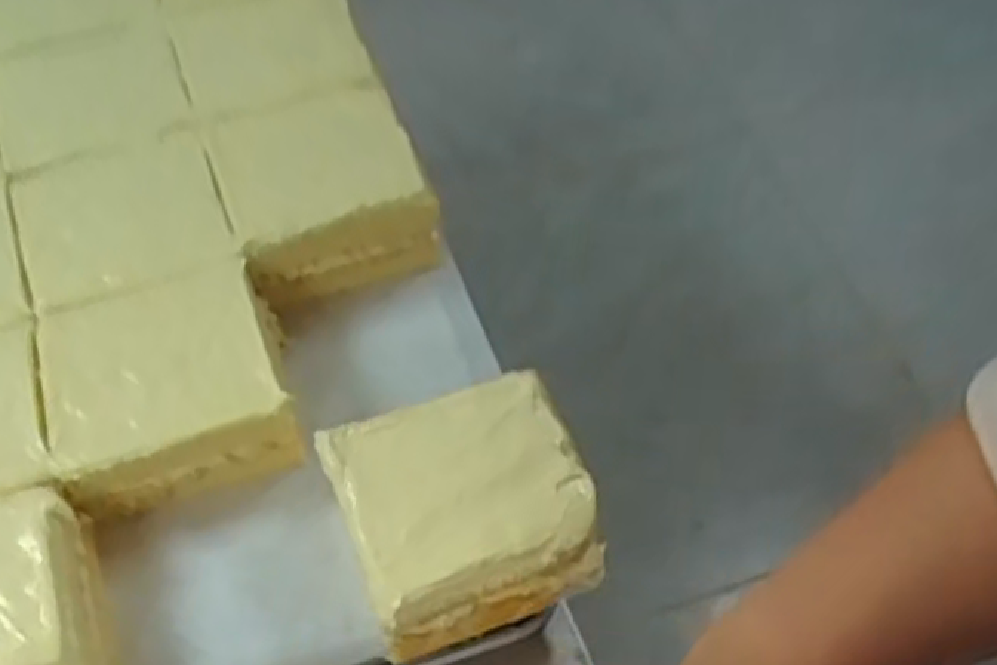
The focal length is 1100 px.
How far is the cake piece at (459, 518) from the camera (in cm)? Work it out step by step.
Edges: (358, 557), (591, 474)
Real span ≈ 13.4 cm
Span in the image = sqrt((591 - 358)^2 + (557 - 474)^2) = 247 px
Distance from the camera = focal length * real span / span in the image = 1100 * 13.4 / 247 = 59.7 cm
